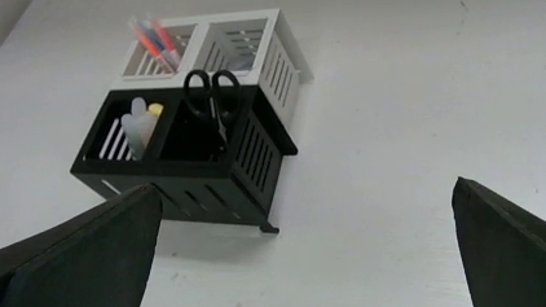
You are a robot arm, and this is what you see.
From the fingertips, how far forward (along the gripper axis) is the scissors seen at <221, 100>? Reply in plain English.
Answer:
The scissors seen at <221, 100> is 0.27m ahead.
Relative to my gripper, is the scissors seen at <221, 100> on the left or the right? Reply in plain English.
Answer:
Confirmed: left.
